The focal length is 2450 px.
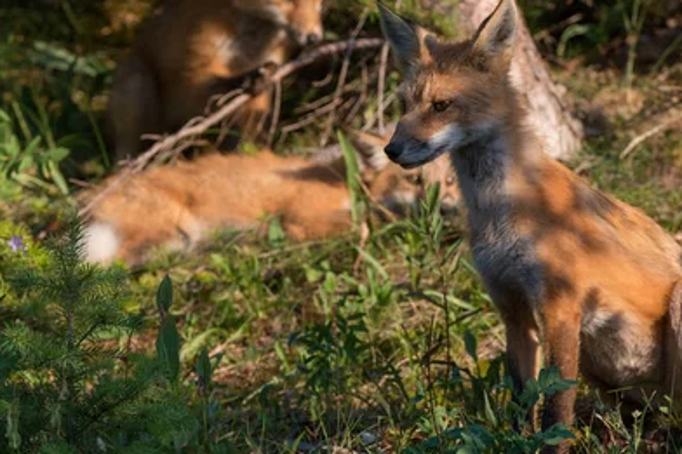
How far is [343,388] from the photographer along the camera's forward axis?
10.2 metres

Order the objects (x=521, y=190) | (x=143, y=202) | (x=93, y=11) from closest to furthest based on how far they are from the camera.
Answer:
1. (x=521, y=190)
2. (x=143, y=202)
3. (x=93, y=11)

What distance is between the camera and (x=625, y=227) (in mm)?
9757

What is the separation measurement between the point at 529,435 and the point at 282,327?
457 centimetres

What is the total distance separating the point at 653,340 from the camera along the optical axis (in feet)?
30.2

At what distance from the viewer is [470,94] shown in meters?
9.78

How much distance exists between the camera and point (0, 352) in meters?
7.57

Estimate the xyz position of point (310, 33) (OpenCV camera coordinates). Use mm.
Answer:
(-220, -1397, 17742)

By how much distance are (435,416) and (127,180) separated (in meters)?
6.88

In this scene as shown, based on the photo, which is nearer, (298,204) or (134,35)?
(298,204)

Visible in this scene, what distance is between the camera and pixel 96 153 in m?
18.7

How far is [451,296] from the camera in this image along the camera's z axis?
39.2ft

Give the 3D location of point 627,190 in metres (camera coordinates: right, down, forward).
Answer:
(1.59, -0.20, 13.58)

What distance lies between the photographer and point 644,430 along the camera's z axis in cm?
983

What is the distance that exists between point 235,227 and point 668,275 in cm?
662

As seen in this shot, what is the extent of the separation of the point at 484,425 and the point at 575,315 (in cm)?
54

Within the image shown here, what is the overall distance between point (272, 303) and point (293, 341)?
245 centimetres

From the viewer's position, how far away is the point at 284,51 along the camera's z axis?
18.9 m

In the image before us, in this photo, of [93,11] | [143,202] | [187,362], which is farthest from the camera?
[93,11]

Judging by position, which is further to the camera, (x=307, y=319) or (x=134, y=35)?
(x=134, y=35)

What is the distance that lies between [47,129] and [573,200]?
8.04 meters

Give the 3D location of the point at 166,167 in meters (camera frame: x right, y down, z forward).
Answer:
(-1.16, -0.39, 16.29)

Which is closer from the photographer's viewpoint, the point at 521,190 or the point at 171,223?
the point at 521,190
